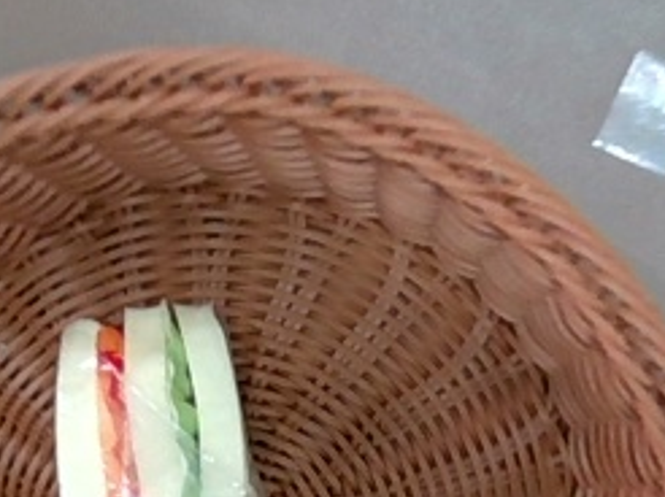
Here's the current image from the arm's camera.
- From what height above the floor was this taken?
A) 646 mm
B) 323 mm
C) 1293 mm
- B
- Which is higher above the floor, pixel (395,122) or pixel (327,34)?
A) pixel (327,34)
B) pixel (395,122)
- B
